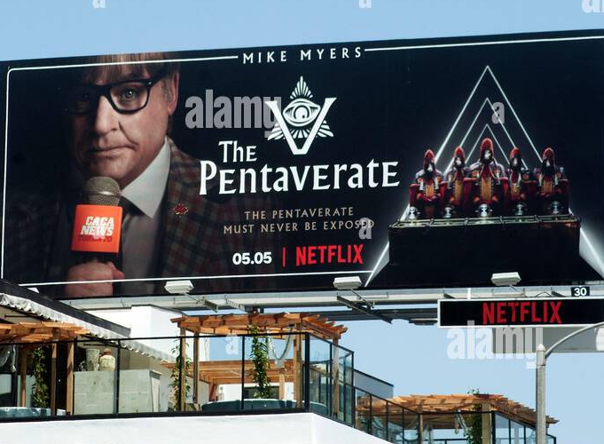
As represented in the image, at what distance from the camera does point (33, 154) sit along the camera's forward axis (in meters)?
39.0

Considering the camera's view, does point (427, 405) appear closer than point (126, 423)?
No

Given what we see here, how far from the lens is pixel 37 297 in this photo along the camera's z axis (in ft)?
101

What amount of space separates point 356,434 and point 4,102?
14914 mm

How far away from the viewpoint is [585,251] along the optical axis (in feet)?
115

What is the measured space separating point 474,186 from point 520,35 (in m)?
3.53

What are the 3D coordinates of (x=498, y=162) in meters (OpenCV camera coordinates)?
(4.28, -1.31, 35.87)

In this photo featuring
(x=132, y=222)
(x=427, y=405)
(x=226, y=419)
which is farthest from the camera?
(x=132, y=222)

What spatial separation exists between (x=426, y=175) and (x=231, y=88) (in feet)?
16.6

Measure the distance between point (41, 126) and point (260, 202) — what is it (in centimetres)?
594

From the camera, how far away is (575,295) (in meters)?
34.9

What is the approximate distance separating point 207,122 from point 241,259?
3.39 meters

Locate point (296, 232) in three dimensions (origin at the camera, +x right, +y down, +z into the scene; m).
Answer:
(-0.12, 0.23, 36.66)

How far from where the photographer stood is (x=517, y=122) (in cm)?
3592

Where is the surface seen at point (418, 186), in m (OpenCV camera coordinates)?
(2.55, -0.77, 36.11)

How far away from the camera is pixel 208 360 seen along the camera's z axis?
97.3ft

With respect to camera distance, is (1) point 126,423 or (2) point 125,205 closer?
(1) point 126,423

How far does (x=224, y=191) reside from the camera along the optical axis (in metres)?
37.5

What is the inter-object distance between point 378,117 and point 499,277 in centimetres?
463

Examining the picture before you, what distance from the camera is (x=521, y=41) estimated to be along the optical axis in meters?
36.2

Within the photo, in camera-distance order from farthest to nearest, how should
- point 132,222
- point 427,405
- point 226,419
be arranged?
point 132,222
point 427,405
point 226,419

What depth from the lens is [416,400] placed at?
1270 inches

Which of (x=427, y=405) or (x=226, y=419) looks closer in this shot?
(x=226, y=419)
